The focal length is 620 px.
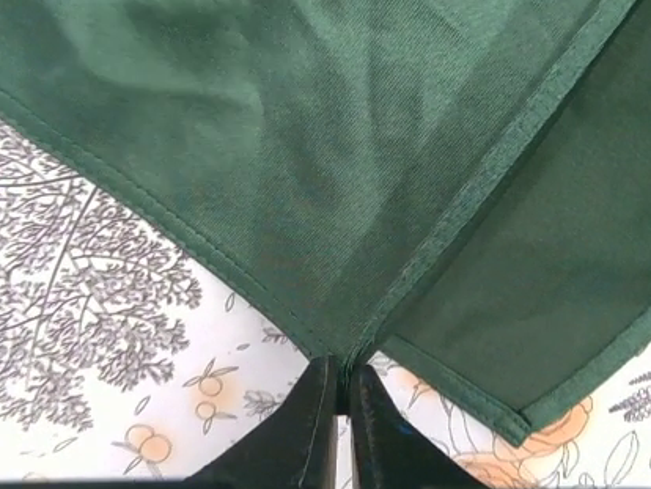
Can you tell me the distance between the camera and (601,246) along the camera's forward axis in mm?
163

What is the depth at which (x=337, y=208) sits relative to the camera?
16.5 cm

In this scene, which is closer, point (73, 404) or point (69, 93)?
point (69, 93)

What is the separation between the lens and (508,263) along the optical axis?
0.166 meters

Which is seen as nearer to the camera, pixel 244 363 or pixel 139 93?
pixel 139 93

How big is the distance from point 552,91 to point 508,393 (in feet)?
0.280

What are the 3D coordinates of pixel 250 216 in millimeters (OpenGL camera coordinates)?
(-20, 7, -167)

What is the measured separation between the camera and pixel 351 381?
12.7 centimetres

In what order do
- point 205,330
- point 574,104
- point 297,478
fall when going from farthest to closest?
point 205,330 > point 574,104 > point 297,478

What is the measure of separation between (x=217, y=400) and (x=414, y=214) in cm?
8.2

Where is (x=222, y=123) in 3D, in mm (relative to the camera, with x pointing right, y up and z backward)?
(-26, 31, -162)

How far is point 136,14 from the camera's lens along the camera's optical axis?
15.5 centimetres

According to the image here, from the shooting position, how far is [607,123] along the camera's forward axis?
0.512 feet

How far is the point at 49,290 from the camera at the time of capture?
179 mm

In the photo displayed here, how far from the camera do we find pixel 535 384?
0.580 feet

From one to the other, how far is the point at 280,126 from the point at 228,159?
16mm

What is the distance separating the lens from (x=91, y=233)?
17.4 centimetres

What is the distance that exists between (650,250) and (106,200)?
0.148 meters

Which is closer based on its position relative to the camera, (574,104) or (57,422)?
(574,104)

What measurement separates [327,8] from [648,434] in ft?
0.504

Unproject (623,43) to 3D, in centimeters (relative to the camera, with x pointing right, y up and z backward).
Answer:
(7.2, 4.9, -15.1)

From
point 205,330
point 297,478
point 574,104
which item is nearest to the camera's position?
point 297,478

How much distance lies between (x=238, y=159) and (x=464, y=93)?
0.060 meters
